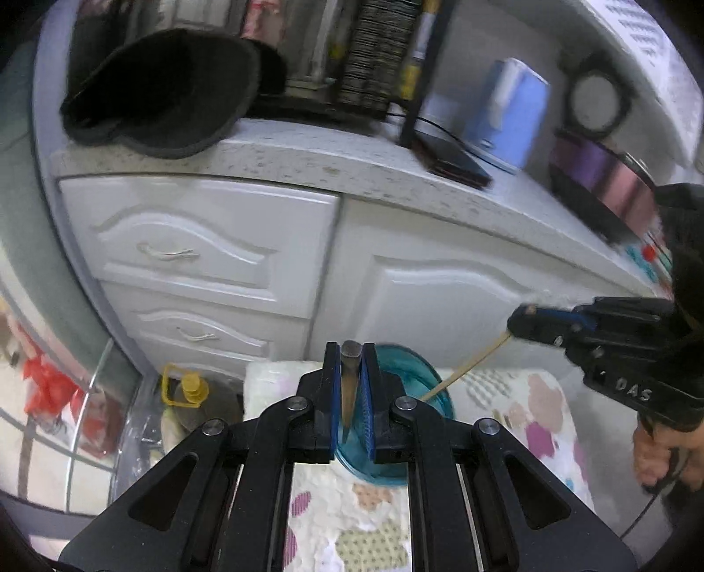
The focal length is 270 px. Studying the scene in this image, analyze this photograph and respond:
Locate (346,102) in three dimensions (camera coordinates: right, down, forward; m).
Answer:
(-0.001, -0.235, 0.287)

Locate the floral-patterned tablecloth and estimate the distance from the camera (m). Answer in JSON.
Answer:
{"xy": [541, 423], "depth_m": 0.348}

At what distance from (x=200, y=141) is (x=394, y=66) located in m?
0.244

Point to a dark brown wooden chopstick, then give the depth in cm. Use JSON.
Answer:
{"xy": [350, 387], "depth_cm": 11.2}

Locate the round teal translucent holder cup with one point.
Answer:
(434,396)

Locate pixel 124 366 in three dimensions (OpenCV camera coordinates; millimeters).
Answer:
(-614, 217, 538)

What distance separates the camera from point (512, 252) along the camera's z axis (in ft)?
1.128

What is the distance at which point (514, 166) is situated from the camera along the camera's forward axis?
462 mm

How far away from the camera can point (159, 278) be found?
356 mm

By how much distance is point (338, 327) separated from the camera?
1.527ft

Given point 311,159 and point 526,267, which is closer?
point 311,159

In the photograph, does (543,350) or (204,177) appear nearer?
(204,177)

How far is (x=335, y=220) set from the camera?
31.7 cm

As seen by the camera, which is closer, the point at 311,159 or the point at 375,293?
the point at 311,159

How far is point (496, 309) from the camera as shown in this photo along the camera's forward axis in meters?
0.435

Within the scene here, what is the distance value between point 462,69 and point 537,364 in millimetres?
829

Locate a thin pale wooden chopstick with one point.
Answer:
(467, 368)

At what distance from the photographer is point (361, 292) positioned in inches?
16.00

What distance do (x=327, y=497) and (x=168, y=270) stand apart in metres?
0.376

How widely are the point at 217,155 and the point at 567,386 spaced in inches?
44.60

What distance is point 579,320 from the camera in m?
0.115
